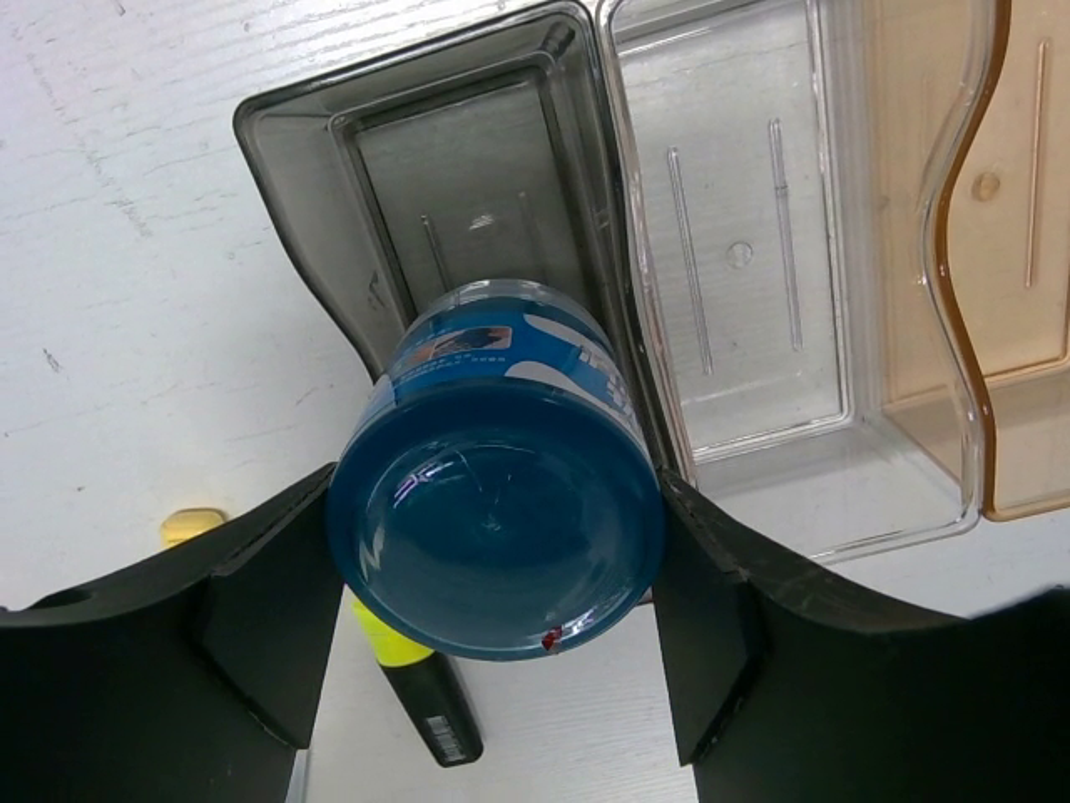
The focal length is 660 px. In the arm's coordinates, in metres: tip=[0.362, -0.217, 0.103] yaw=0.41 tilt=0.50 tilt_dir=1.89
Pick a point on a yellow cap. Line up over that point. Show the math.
Yellow cap: at (395, 651)
Spot straight below the gripper: (498, 481)
Gap right in the image ≈ -0.044 m
Gap up in the image ≈ -0.123 m
Image right, in the arm's axes = (cos(yaw), sin(yaw)) = (cos(0.41), sin(0.41)) = (0.917, 0.399)
Image up, in the arm's axes = (-sin(yaw), cos(yaw)) = (-0.399, 0.917)
Move = gap right * image right + gap up * image up = -0.044 * (0.917, 0.399) + (-0.123) * (-0.399, 0.917) = (0.009, -0.130) m
New position = tip + move = (0.362, -0.217) + (0.009, -0.130) = (0.371, -0.347) m
Length of the move = sqrt(0.009^2 + (-0.130)^2) = 0.130 m
Already lined up (within 0.02 m)? 0.130 >= 0.02, so no
